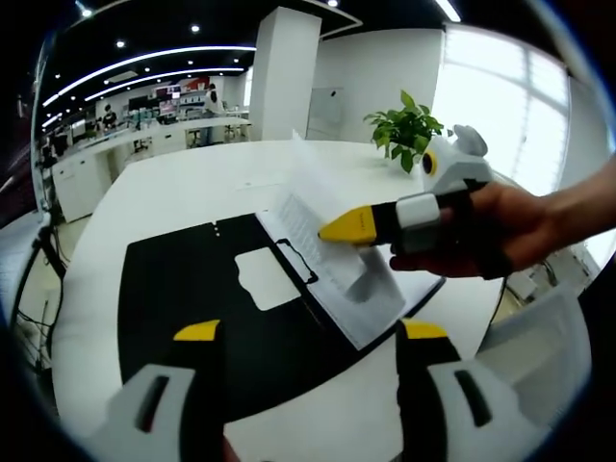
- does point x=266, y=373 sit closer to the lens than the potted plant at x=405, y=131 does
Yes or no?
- Yes.
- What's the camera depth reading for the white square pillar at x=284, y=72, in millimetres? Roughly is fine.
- 2154 mm.
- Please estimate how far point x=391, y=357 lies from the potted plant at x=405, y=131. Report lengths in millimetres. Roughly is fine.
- 835 mm.
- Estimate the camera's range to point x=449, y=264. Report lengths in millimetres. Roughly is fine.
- 147 mm.
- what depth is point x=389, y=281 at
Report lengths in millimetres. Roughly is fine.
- 197 mm.
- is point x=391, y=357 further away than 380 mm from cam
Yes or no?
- No.
